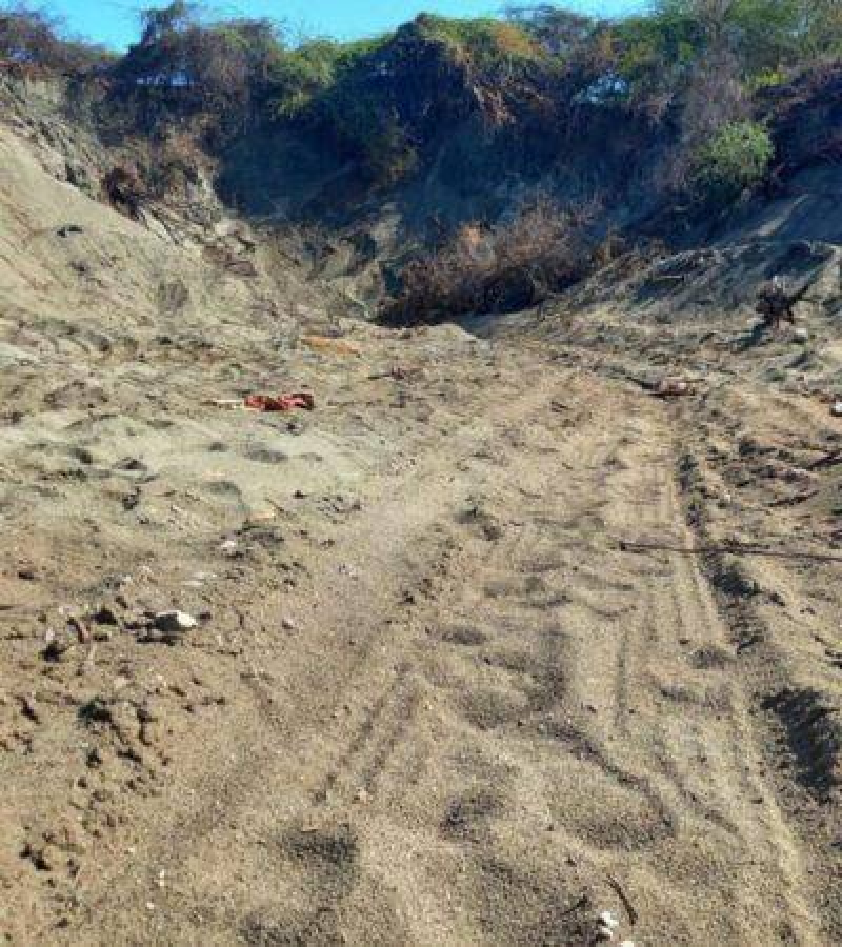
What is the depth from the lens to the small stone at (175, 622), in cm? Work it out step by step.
Edges: (152, 623), (198, 623)
Physical size parallel to the image plane ~ 15.4 cm
Size in pixels = 198 - 152 = 46 px
Focal length ~ 1040 px
Depth = focal length * physical size / size in pixels = 1040 * 15.4 / 46 = 348.2 cm
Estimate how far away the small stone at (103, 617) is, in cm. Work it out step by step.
Edges: (91, 616), (118, 616)
Physical size parallel to the image plane ~ 9.4 cm
Size in pixels = 118 - 91 = 27 px
Depth = focal length * physical size / size in pixels = 1040 * 9.4 / 27 = 362.1 cm
